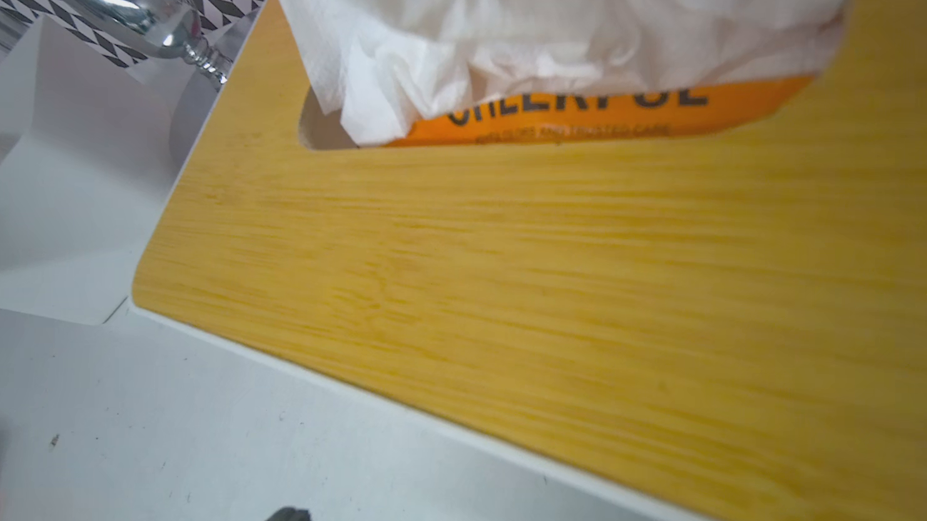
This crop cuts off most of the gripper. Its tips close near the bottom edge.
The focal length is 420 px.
**Question:** Operator here: in the gripper camera, should I jog up or down to aim at the wood-lidded box seen at 570,291?
**Answer:** Up

**Question:** Estimate the left/right move needed to align the gripper with the wood-lidded box seen at 570,291.
**Answer:** 1.4 cm to the right

